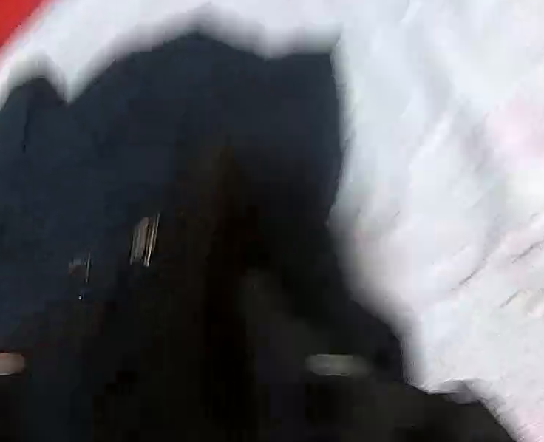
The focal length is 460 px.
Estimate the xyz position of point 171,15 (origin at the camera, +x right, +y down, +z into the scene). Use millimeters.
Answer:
(-71, -153, 307)

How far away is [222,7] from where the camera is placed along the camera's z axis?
0.906 feet

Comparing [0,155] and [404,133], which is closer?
[404,133]

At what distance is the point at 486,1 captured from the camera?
0.181 meters

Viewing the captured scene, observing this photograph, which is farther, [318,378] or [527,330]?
[527,330]

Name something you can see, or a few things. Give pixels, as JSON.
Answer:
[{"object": "navy garment", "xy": [151, 141]}]

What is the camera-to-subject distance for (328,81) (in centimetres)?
20.9

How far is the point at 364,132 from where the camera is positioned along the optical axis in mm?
195

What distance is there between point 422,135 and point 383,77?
3.6cm

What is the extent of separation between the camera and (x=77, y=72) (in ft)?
1.148

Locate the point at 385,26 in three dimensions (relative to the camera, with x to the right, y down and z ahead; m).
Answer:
(0.060, -0.092, 0.205)

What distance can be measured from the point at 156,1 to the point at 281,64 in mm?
174

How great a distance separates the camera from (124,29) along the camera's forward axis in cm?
33.8

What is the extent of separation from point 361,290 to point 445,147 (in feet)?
0.212

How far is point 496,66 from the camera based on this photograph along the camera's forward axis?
17.1 centimetres

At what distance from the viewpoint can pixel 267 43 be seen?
240mm

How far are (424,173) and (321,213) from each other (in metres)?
0.047

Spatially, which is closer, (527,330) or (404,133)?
(527,330)
